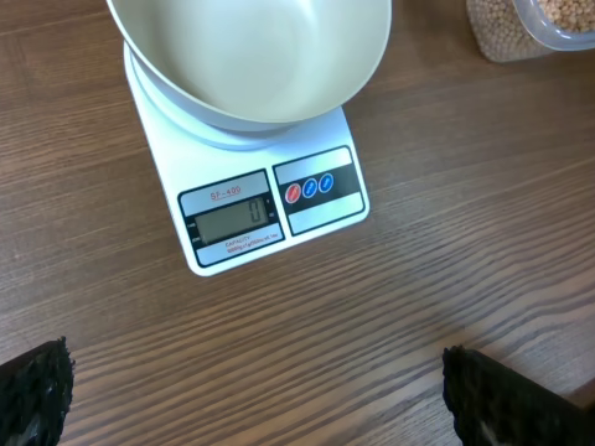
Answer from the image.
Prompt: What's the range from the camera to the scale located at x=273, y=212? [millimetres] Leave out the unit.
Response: 298

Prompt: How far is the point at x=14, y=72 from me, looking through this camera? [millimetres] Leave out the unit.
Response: 262

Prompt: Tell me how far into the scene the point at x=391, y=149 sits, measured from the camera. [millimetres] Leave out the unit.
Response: 362

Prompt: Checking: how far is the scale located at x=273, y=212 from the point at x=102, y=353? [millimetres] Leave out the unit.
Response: 154

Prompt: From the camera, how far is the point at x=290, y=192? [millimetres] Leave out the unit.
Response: 304

